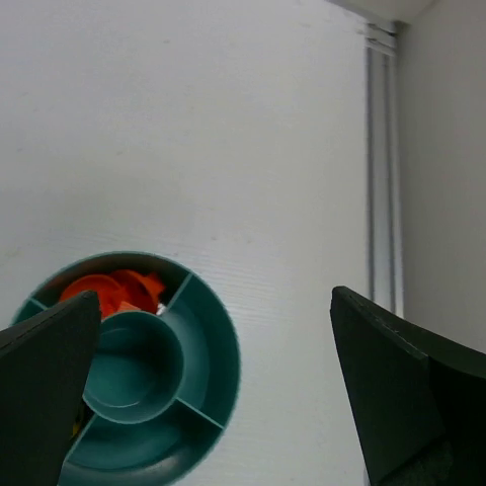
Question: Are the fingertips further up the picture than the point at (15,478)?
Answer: yes

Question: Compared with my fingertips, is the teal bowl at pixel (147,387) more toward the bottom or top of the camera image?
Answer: bottom

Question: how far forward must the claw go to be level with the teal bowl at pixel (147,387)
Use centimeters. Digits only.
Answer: 3.4

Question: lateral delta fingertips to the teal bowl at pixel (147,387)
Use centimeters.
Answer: left by 5.8

